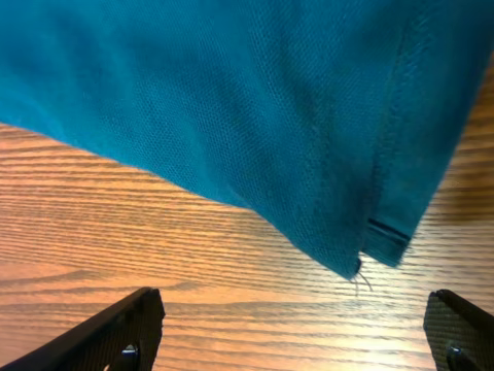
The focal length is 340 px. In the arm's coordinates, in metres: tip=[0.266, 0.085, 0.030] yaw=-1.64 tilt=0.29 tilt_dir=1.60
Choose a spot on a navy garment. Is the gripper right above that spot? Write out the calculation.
Navy garment: at (286, 103)
Spot straight below the gripper: (314, 253)
Error right in the picture ~ -0.012 m
Error up in the picture ~ 0.049 m
Picture right, in the arm's axes = (cos(yaw), sin(yaw)) = (cos(-1.64), sin(-1.64)) = (-0.069, -0.998)
Picture up, in the arm's axes = (-sin(yaw), cos(yaw)) = (0.998, -0.069)
Move = error right * picture right + error up * picture up = -0.012 * (-0.069, -0.998) + 0.049 * (0.998, -0.069) = (0.050, 0.009) m
Goal = tip + move = (0.266, 0.085) + (0.050, 0.009) = (0.316, 0.094) m
Length of the move = sqrt(0.050**2 + 0.009**2) = 0.051 m
Lined up (within 0.02 m)? 0.051 >= 0.02, so no
